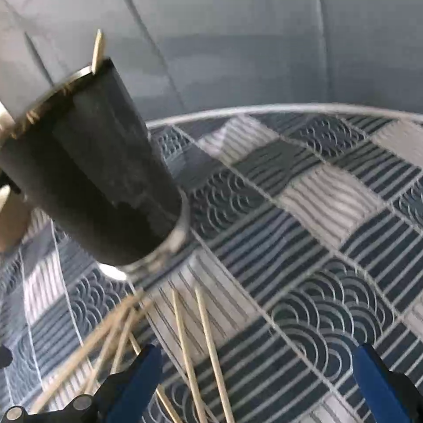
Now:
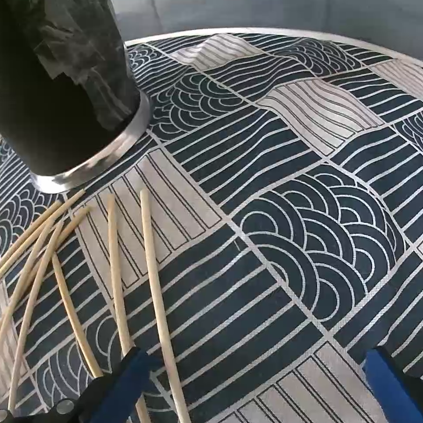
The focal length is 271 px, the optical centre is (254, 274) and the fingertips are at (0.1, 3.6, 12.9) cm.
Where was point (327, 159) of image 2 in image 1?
[335, 251]
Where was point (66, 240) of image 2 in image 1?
[139, 323]
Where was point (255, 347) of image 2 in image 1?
[284, 400]
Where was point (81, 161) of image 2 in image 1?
[140, 257]
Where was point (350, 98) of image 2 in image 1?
[354, 183]
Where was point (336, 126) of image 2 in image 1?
[342, 217]
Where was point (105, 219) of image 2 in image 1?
[171, 311]
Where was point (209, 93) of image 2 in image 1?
[237, 190]
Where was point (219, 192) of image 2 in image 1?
[255, 289]
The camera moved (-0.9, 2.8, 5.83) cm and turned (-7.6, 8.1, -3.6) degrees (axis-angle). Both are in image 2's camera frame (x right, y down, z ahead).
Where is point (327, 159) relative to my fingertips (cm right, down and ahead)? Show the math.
Match in image 1: (335, 251)
Lens distortion: too large to triangulate
Estimated depth ~ 14.9 cm
Right of the camera ~ 4.4 cm
Down from the camera ~ -7.0 cm
Offset = (right, down, depth) - fingertips = (4.4, -7.0, 14.9) - (0.1, 3.6, 12.9) = (4.3, -10.6, 2.0) cm
Between the fingers? no
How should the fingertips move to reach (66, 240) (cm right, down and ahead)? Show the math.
Match in image 1: (139, 323)
Lens distortion: too large to triangulate
Estimated depth ~ 13.6 cm
Right of the camera ~ -11.6 cm
Down from the camera ~ -2.1 cm
Offset = (right, down, depth) - fingertips = (-11.6, -2.1, 13.6) - (0.1, 3.6, 12.9) = (-11.7, -5.7, 0.7) cm
Between the fingers? no
